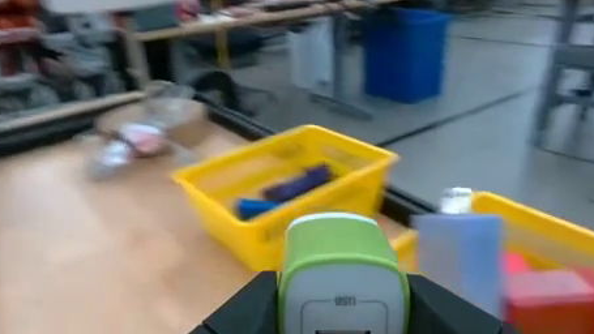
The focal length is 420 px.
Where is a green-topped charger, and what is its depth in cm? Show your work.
Pixel: (342, 292)
Endpoints: (278, 293), (407, 293)
Size in pixels = 407 − 278 = 129 px
Physical size ≈ 2.8 cm
Depth = focal length × physical size ÷ size in pixels = 420 × 2.8 ÷ 129 = 9.1 cm
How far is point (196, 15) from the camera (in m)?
2.255
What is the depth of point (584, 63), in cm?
217.5
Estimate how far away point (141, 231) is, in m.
0.390
